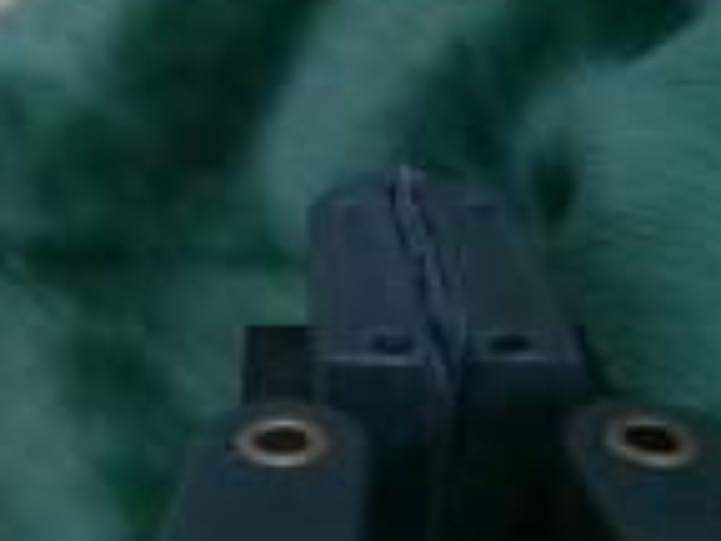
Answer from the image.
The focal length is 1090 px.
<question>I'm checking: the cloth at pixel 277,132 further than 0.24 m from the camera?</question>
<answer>no</answer>
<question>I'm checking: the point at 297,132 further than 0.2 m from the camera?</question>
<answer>no</answer>
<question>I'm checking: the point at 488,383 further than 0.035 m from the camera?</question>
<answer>yes</answer>
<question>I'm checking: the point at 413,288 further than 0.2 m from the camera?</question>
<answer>no</answer>
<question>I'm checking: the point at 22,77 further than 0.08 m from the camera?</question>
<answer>yes</answer>
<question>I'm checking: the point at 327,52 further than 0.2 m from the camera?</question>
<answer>no</answer>
